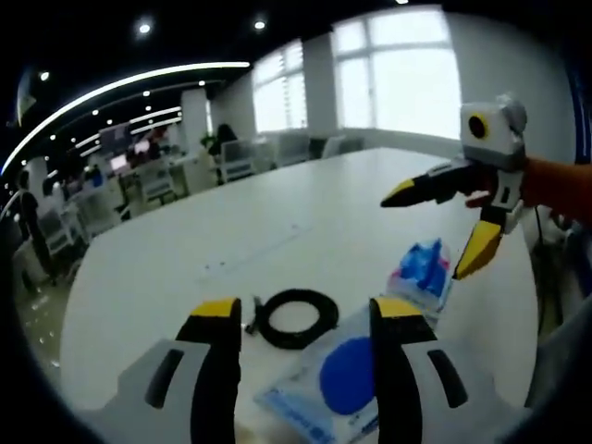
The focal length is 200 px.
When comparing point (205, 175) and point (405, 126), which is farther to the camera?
point (205, 175)

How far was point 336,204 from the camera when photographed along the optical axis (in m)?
0.592

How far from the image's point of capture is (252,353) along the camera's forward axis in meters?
0.199

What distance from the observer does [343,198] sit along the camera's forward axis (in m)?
0.635

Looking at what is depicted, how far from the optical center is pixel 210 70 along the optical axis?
11.459 ft

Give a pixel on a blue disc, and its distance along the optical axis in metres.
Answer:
(344, 377), 0.155 metres

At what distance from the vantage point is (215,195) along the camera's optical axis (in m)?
0.772

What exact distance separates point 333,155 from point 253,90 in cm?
362.5

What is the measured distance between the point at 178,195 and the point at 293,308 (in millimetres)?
3115

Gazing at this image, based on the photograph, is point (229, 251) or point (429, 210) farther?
point (429, 210)

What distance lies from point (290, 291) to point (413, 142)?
236.6cm

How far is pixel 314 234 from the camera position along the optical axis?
0.452 meters

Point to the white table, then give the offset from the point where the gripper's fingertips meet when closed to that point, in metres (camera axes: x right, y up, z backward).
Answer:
[305,222], offset (0.007, 0.037, -0.381)

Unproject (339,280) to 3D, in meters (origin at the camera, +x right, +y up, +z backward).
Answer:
(0.060, -0.107, -0.314)

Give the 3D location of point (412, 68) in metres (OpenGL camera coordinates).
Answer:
(1.263, 1.732, -1.543)

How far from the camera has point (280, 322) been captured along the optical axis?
9.68 inches

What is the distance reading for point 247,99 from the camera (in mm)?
3990

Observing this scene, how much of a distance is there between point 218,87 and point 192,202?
5.840 m

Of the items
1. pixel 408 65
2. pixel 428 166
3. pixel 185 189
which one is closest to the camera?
pixel 428 166

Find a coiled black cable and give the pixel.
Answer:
(296, 317)
